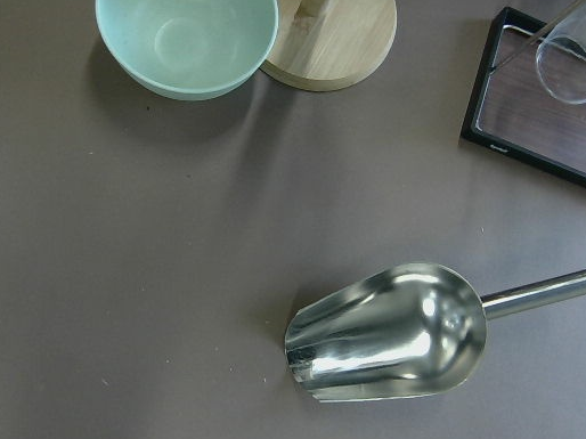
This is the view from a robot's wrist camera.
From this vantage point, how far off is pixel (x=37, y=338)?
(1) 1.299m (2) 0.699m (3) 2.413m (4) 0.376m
(4)
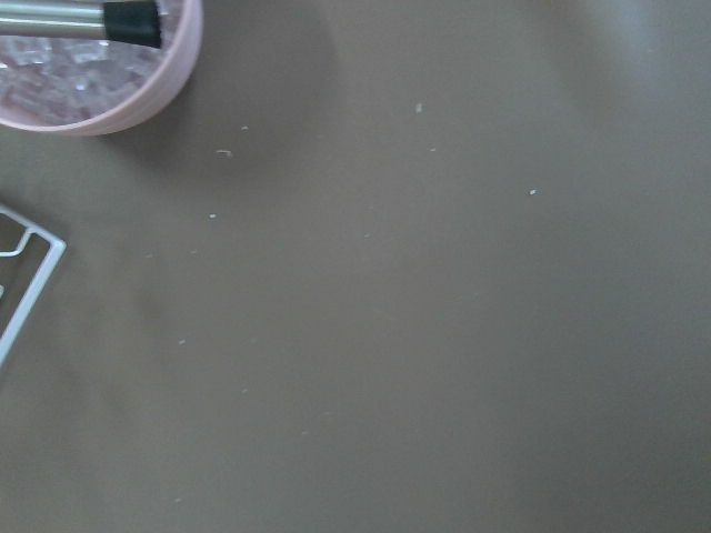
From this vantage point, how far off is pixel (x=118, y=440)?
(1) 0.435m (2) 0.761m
(1)
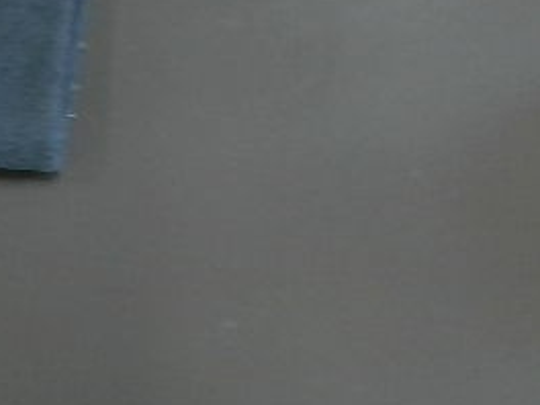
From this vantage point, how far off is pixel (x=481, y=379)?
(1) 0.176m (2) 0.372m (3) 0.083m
(2)
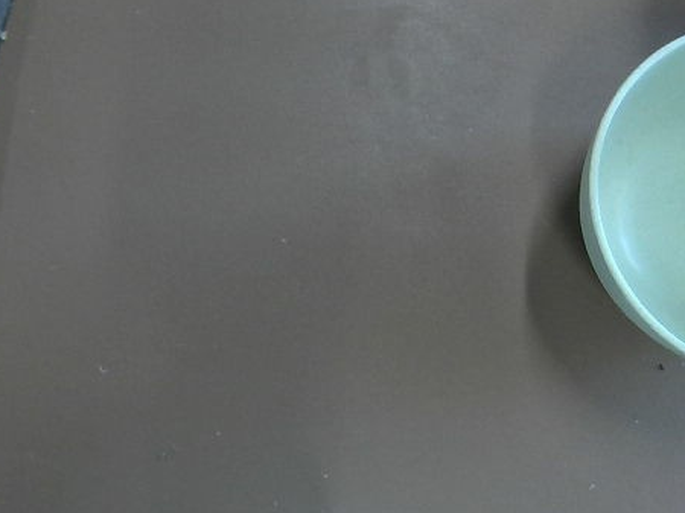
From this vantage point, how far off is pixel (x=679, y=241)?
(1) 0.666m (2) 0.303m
(2)
